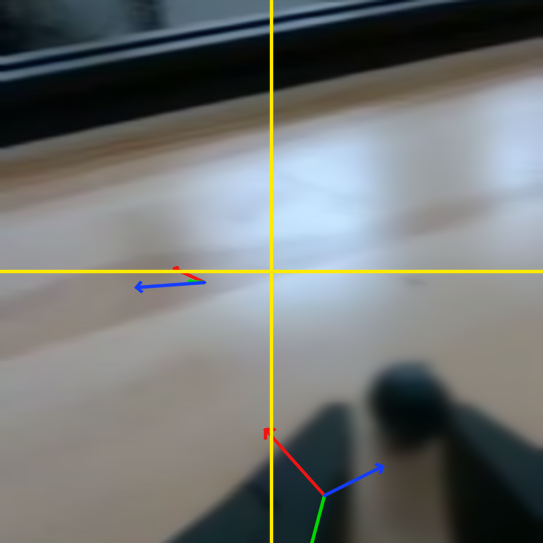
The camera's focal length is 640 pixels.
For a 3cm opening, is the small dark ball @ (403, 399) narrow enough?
yes
